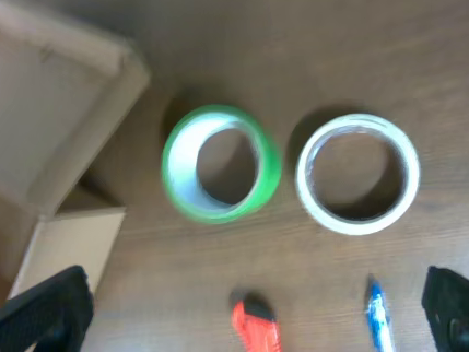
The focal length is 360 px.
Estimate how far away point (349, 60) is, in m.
0.309
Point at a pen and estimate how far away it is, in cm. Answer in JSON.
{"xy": [378, 317], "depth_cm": 28.4}
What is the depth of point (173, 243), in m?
0.340
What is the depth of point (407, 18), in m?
0.299
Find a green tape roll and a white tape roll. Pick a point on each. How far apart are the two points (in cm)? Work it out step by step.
Green tape roll: pixel (213, 118), depth ≈ 29.5 cm
White tape roll: pixel (368, 124), depth ≈ 27.9 cm
Offset across the image ≈ 12.4 cm
Depth offset = 29.5 - 27.9 = 1.6 cm
Straight-line distance = √(offset across the image² + depth offset²) = √(12.4² + 1.6²) = 12.5 cm
